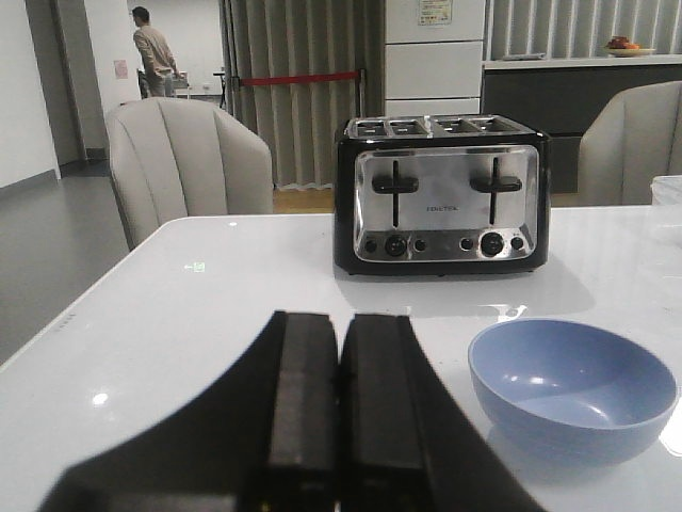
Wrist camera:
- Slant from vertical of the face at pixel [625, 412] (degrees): 37 deg
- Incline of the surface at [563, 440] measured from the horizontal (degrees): 78 deg
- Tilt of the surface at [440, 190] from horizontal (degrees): 89 deg
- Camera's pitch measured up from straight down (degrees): 69 deg
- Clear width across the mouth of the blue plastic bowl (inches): 5.0 inches
